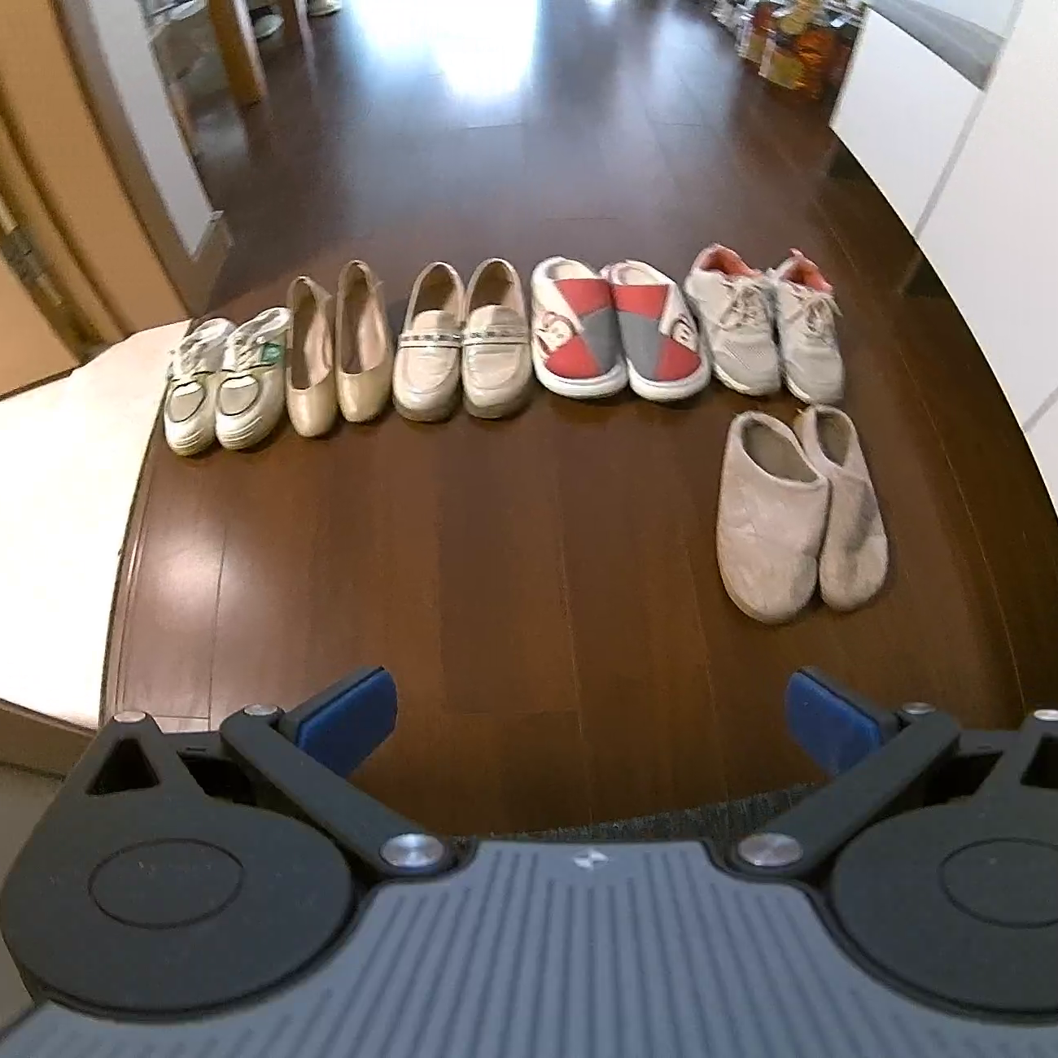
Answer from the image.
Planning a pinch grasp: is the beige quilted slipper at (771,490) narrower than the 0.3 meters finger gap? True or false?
True.

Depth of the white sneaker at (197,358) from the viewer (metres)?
About 0.720 meters.

